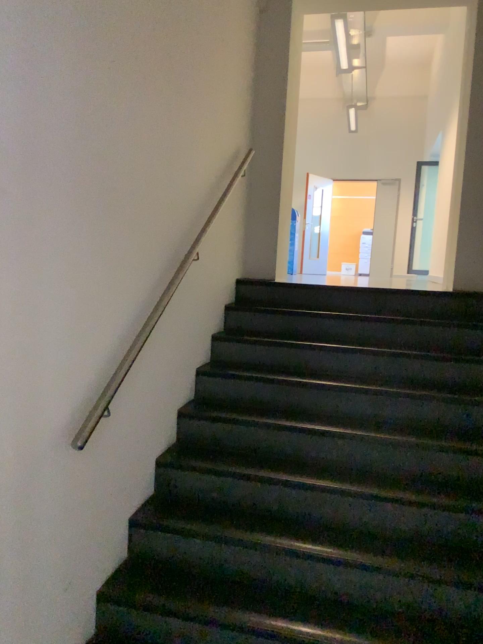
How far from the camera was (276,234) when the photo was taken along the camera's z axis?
4.16 m

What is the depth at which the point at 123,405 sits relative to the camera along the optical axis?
2.12 meters

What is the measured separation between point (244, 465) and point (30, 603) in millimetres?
1172

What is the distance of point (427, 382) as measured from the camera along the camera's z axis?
114 inches

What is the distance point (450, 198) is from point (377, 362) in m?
1.71

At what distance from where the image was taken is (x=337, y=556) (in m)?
2.09

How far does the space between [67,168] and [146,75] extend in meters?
0.71

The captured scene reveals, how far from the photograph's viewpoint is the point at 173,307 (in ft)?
8.44

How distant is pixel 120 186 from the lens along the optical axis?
1.96 metres

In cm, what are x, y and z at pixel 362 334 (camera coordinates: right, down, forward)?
(75, 12, 330)

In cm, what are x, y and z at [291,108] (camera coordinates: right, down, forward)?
(38, -155, 400)

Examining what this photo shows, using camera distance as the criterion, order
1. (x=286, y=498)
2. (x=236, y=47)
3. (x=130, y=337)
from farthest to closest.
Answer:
(x=236, y=47) → (x=286, y=498) → (x=130, y=337)

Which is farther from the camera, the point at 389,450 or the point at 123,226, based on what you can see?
the point at 389,450

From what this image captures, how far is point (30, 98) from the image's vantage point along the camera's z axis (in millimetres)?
1419

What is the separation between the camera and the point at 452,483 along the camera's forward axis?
2.37m

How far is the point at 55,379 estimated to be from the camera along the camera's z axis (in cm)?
163

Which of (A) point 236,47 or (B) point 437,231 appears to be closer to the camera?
(A) point 236,47

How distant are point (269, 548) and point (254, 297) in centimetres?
183

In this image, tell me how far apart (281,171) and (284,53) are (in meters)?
0.82

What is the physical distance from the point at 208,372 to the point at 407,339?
3.97ft

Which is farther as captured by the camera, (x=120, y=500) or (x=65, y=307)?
(x=120, y=500)

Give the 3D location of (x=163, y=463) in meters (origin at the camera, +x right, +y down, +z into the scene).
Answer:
(-0.37, 0.71, 2.57)

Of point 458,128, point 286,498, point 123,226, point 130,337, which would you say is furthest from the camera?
point 458,128
